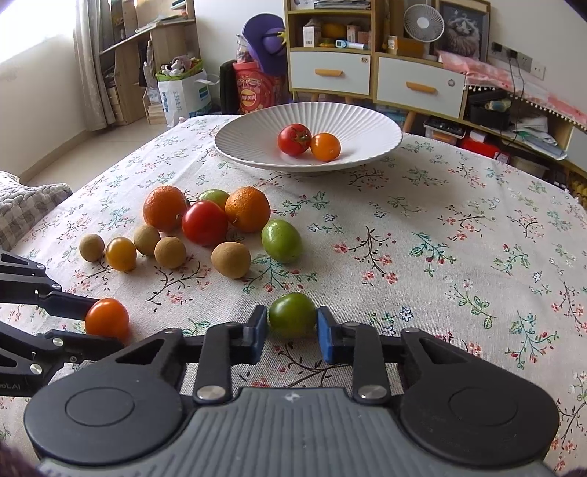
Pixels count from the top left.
To push the red tomato at pixel column 204, row 222 off the nearer of the photo's left and right edges, which side of it do I poke, left or right?
right
Of the orange tomato at pixel column 325, row 146 and the red tomato at pixel column 204, row 222, how many sit further left in the photo than the red tomato at pixel column 204, row 222: one or none?
none
Picture a shutter sliding up over the image from the bottom. Which gets covered first: the red tomato at pixel column 204, row 222 or the orange tomato at pixel column 325, row 146?
the red tomato
Which thirds line would the floral cloth at pixel column 441, row 239 have to cross the centre of the frame to reach: right or left?
left
